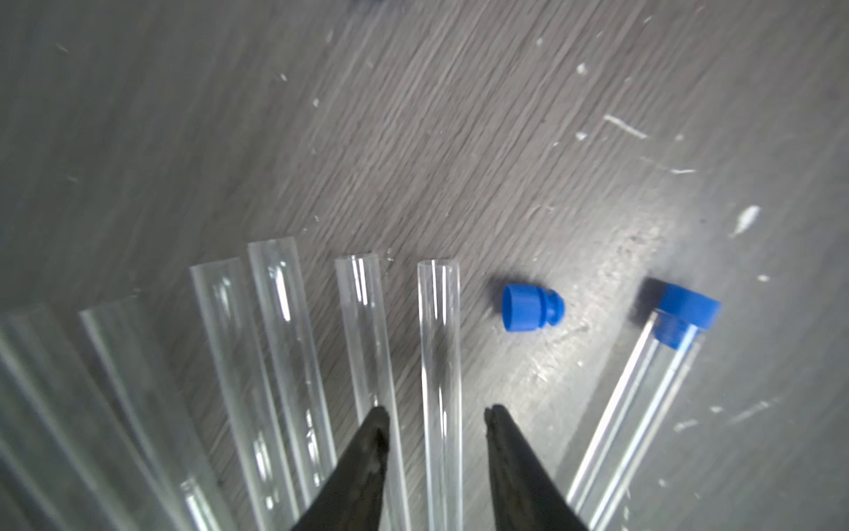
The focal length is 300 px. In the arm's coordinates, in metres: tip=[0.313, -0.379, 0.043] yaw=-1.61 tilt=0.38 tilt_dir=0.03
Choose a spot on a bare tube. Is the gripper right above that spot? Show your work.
Bare tube: pixel (438, 350)
Going straight down, the gripper lands at: (429, 385)
Offset right in the picture ≈ 0.004 m
Offset up in the picture ≈ 0.014 m
Picture right, in the arm's axes = (cos(yaw), sin(yaw)) = (cos(-1.61), sin(-1.61)) = (-0.039, -0.999)
Picture up, in the arm's axes = (-sin(yaw), cos(yaw)) = (0.999, -0.039)
Move = offset right × picture right + offset up × picture up = 0.004 × (-0.039, -0.999) + 0.014 × (0.999, -0.039) = (0.014, -0.005) m
New position = tip + move = (0.313, -0.379) + (0.014, -0.005) = (0.327, -0.384) m
Distance to move = √(0.014² + (-0.005)²) = 0.015 m
Lined up (within 0.02 m)? 0.015 < 0.02, so yes
